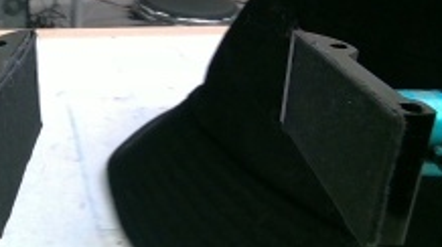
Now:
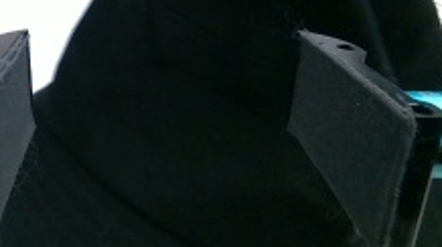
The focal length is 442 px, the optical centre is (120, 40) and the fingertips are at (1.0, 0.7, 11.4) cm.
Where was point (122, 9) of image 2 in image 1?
[272, 14]
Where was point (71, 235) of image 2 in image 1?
[226, 224]
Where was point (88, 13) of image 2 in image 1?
[239, 17]
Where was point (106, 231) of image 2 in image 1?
[263, 219]
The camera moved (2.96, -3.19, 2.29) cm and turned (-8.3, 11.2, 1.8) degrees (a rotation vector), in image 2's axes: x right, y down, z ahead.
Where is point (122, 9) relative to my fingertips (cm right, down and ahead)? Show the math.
Same point in image 1: (272, 14)
Lens distortion: small
Without the rotation = (272, 14) rotated by (8.3, -11.2, -1.8) degrees = (180, -52)
Shift in y = -52 - 9 = -61 px
Pixels from centre = -52 - 40 = -92 px
Depth = (focal length * move down - pixels from centre * move ahead) / shift = (442 * (-3.19) - (-92) * 2.29) / (-61) = (-1409.98 - (-210.68)) / (-61) = -1199.3 / (-61) = 19.7 cm
Right of the camera = (x - centre x) * depth / focal length = (122 - 120) * 19.7 / 442 = 0.1 cm
Down from the camera = (y - centre y) * depth / focal length = (9 - 40) * 19.7 / 442 = -1.4 cm
From the fingertips = (right, down, depth) - fingertips = (0.1, -1.4, 19.7) - (1.0, 0.7, 11.4) = (-0.9, -2.1, 8.3) cm
Between the fingers? no
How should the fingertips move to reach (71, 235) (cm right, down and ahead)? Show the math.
Same point in image 1: (226, 224)
Lens distortion: small
Without the rotation = (226, 224) rotated by (8.3, -11.2, -1.8) degrees = (139, 147)
Shift in y = 147 - 235 = -88 px
Pixels from centre = 147 - 40 = 107 px
Depth = (focal length * move down - pixels from centre * move ahead) / shift = (442 * (-3.19) - 107 * 2.29) / (-88) = (-1409.98 - 245.03) / (-88) = -1655.01 / (-88) = 18.8 cm
Right of the camera = (x - centre x) * depth / focal length = (71 - 120) * 18.8 / 442 = -2.1 cm
Down from the camera = (y - centre y) * depth / focal length = (235 - 40) * 18.8 / 442 = 8.3 cm
From the fingertips = (right, down, depth) - fingertips = (-2.1, 8.3, 18.8) - (1.0, 0.7, 11.4) = (-3.1, 7.6, 7.4) cm
Between the fingers? no
